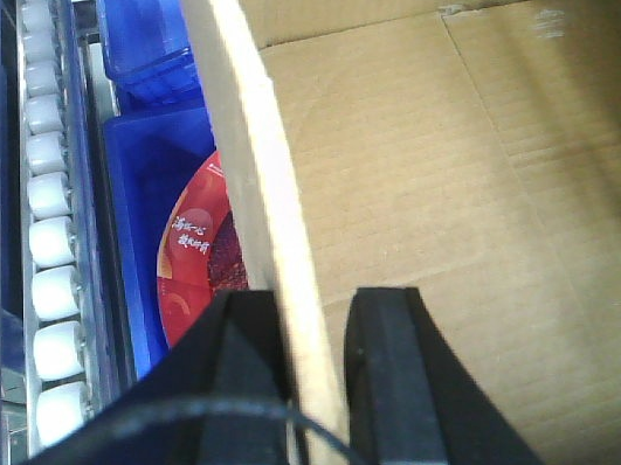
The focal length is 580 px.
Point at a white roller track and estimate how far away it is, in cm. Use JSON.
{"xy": [48, 247], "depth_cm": 40.1}
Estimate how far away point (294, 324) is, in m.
0.090
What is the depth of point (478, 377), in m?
0.275
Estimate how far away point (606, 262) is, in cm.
30.2
